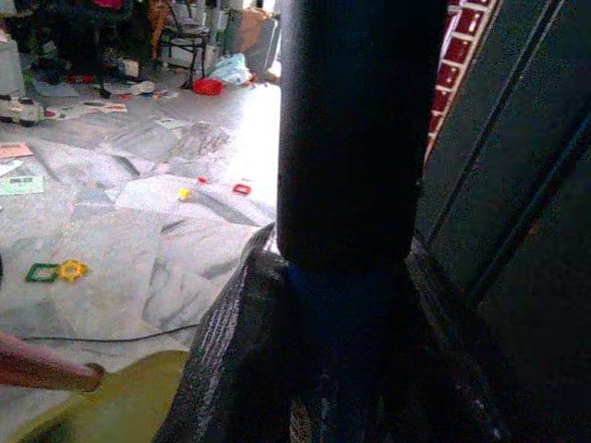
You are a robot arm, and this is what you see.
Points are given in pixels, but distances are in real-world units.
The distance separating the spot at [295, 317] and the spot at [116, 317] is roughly 106.4 cm.
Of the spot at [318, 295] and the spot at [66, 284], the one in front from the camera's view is the spot at [318, 295].
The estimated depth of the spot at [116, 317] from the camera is 98.9 cm.
